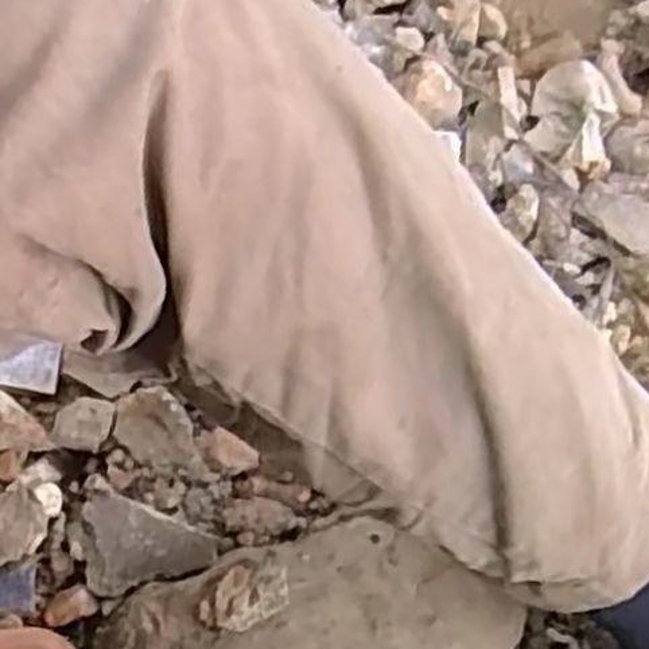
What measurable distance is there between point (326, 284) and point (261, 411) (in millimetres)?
56

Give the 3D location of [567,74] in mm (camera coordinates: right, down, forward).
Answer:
(173, -180, 739)

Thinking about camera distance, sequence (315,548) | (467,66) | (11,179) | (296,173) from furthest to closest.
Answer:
(467,66)
(315,548)
(296,173)
(11,179)

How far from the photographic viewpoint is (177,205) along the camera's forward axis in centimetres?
28.0

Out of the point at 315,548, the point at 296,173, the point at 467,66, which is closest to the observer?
the point at 296,173

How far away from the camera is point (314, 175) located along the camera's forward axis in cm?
30.4

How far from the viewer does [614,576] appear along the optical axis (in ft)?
1.418

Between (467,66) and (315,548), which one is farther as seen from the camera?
(467,66)

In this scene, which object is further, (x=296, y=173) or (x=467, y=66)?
(x=467, y=66)

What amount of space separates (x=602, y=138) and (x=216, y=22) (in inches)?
19.92

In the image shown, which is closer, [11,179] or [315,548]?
[11,179]

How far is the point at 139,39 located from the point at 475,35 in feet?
1.769

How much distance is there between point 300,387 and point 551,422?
10.5cm

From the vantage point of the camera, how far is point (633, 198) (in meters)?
0.712

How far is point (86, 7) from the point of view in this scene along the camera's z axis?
257mm

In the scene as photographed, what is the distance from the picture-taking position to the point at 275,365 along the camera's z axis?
334 millimetres

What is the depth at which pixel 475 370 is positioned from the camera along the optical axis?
35.3 centimetres

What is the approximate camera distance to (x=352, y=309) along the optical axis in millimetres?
329

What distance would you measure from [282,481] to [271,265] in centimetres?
28.8

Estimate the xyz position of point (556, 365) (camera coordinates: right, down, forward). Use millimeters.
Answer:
(86, 16, 380)

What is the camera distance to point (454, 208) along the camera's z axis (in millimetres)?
346

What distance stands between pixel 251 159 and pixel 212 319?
2.19 inches

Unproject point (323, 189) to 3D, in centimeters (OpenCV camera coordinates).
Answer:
(-0.1, -4.1, 30.7)
